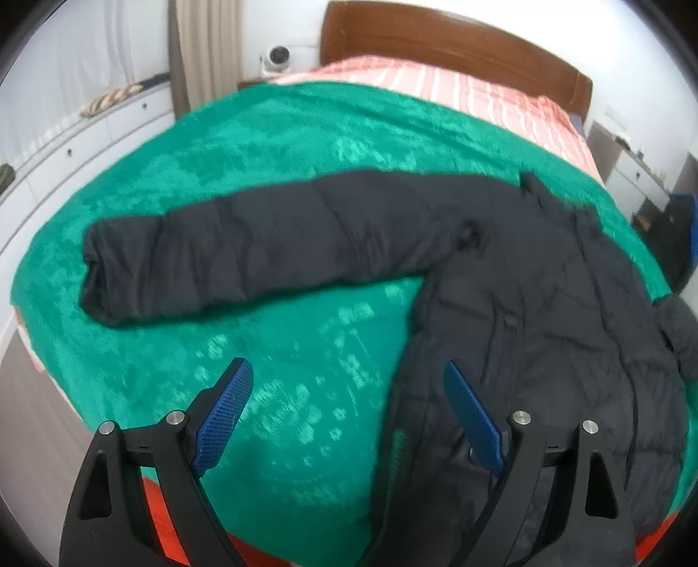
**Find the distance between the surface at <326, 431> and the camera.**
7.1 inches.

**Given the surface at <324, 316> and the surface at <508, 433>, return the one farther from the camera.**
The surface at <324, 316>.

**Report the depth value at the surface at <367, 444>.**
6.9 inches.

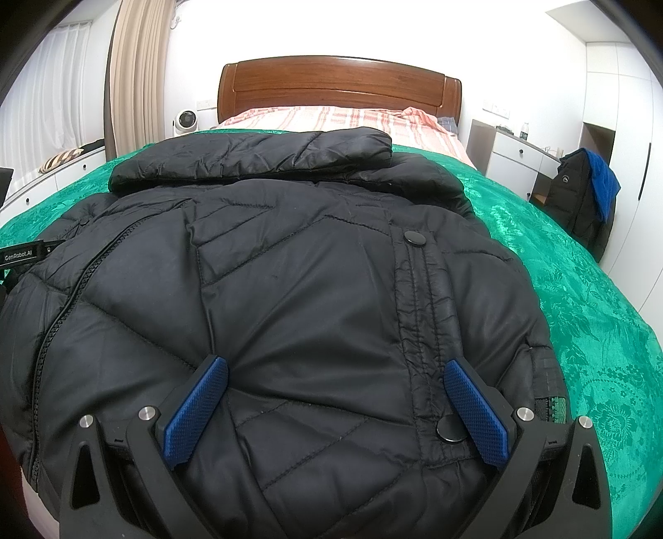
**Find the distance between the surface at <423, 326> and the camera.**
4.4 inches.

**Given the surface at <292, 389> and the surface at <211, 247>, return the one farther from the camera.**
The surface at <211, 247>.

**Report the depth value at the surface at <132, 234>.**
4.8 inches.

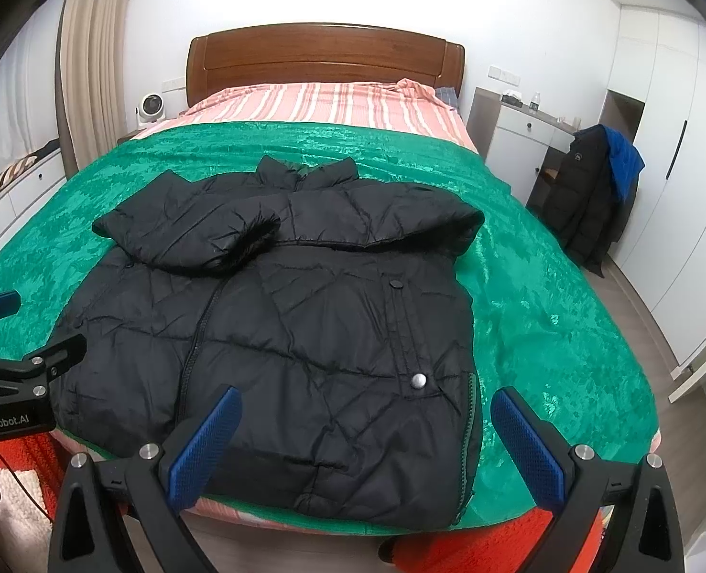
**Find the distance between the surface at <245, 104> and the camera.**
53.2 inches.

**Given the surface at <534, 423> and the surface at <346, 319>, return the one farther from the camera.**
The surface at <346, 319>.

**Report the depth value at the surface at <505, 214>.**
23.8 inches.

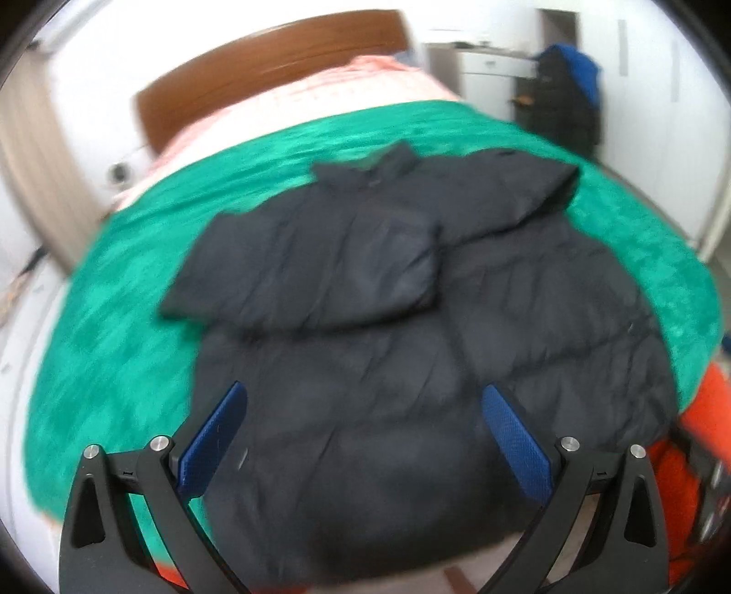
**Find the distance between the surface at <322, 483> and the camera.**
6.4 inches.

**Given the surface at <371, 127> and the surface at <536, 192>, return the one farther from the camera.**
The surface at <371, 127>.

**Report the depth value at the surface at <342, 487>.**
6.3 inches.

